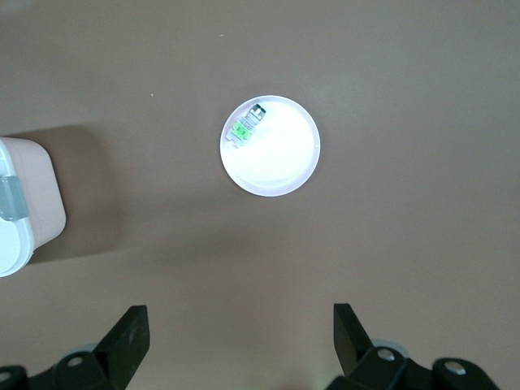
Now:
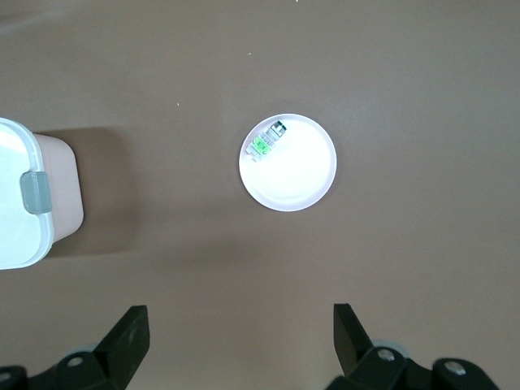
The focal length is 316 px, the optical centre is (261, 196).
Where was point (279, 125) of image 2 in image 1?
[258, 108]
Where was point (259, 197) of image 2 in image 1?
[244, 184]
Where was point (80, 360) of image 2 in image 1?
on the gripper
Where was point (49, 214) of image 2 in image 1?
[26, 220]
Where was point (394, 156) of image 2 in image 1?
[378, 131]
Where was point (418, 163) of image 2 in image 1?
[402, 137]
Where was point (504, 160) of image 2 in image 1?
[489, 127]
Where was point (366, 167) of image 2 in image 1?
[350, 145]
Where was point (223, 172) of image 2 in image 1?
[205, 161]
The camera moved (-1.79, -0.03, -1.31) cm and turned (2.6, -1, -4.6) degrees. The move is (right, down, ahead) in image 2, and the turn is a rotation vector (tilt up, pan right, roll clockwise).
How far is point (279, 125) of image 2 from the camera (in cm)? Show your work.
Match in image 1: (258, 108)
Lens distortion: small
With the camera's turn undone = (258, 108) rotated by (-2.6, 1, 4.6) degrees = (270, 124)
Parallax in x = 270 - 279 = -9 px, too small to triangulate
Estimated depth ≈ 58.2 cm
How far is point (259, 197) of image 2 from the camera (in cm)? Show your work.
Match in image 1: (244, 184)
Lens distortion: small
With the camera's turn undone = (244, 184) rotated by (-2.6, 1, 4.6) degrees = (250, 197)
Parallax in x = 250 - 259 = -9 px, too small to triangulate
Estimated depth ≈ 61.5 cm
